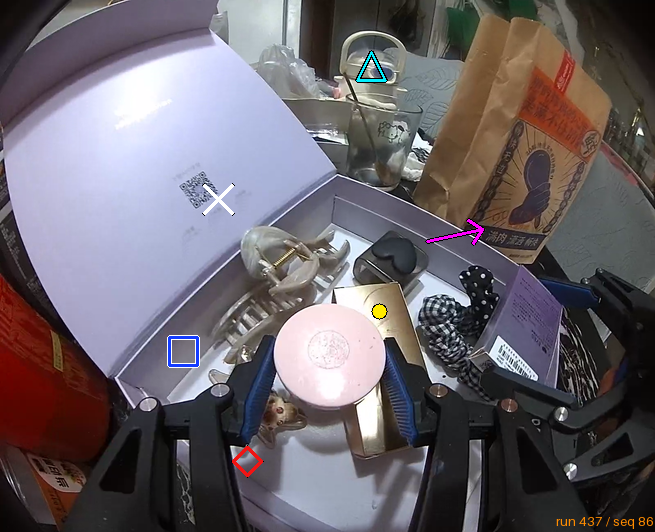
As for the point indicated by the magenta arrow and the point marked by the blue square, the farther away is the point indicated by the magenta arrow.
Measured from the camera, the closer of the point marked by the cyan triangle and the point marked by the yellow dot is the point marked by the yellow dot.
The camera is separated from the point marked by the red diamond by 0.117 meters.
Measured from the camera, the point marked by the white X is 0.137 meters away.
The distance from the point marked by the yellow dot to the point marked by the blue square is 0.122 meters.
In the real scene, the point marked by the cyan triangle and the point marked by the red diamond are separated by 0.424 meters, point to point.
